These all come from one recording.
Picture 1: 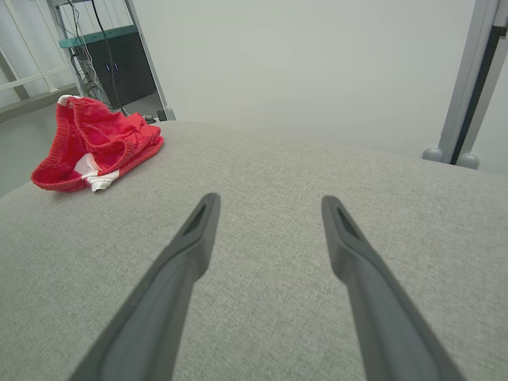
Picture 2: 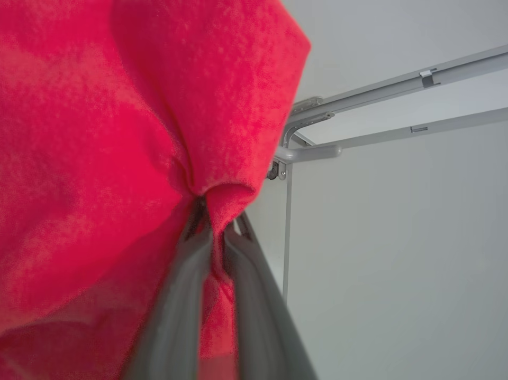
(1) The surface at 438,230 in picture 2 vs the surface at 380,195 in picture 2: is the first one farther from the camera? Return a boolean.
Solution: false
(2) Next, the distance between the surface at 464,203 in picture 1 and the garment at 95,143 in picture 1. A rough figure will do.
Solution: 19 inches
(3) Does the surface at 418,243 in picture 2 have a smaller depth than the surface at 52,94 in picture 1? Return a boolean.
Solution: true
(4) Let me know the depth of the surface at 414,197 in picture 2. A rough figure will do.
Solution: 25 inches
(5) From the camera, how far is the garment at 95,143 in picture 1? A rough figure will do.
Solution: 15 inches
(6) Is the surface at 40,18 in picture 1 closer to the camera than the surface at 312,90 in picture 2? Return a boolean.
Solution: false
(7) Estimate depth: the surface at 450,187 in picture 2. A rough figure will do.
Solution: 24 inches
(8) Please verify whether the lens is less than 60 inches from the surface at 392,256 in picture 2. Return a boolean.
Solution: true
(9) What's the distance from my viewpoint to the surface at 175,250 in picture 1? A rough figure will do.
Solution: 3 inches
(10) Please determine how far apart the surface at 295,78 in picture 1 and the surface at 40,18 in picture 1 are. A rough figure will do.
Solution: 104 inches
